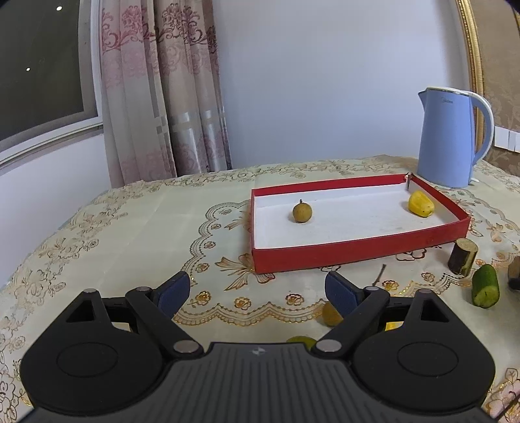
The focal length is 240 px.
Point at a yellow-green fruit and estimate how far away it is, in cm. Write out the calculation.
Position in the image: (302, 212)
Edges: (295, 220), (308, 204)
Size in the image = √((308 - 295)² + (220 - 204)²) = 21 px
True size ≈ 3.0 cm
Distance = focal length · true size / size in the image = 240 · 3.0 / 21 = 34.3 cm
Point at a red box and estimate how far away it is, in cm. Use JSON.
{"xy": [360, 219], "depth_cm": 35.2}
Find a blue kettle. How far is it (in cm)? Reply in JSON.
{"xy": [448, 157], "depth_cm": 41.9}
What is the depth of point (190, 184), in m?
0.583
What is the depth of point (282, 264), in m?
0.265
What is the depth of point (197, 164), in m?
0.954
